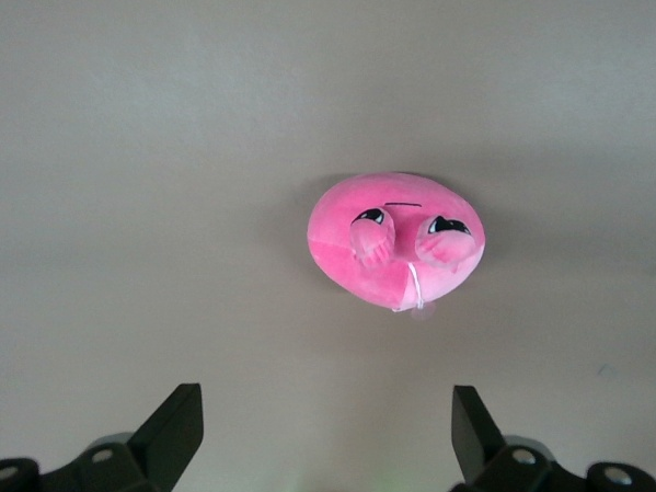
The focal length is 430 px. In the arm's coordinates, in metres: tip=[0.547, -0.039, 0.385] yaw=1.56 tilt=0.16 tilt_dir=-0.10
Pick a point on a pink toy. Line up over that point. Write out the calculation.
Pink toy: at (392, 237)
Where the gripper would land: (346, 247)
Offset right in the image ≈ 0.042 m
Offset up in the image ≈ 0.019 m
Image right, in the arm's axes = (cos(yaw), sin(yaw)) = (cos(1.56), sin(1.56)) = (0.011, 1.000)
Image up, in the arm's axes = (-sin(yaw), cos(yaw)) = (-1.000, 0.011)
Move = offset right × image right + offset up × image up = 0.042 × (0.011, 1.000) + 0.019 × (-1.000, 0.011) = (-0.019, 0.042) m
Goal = tip + move = (0.547, -0.039) + (-0.019, 0.042) = (0.528, 0.003) m
Distance to move = √((-0.019)² + 0.042²) = 0.046 m
Lined up to begin with (within 0.02 m)? 0.046 ≥ 0.02, so no
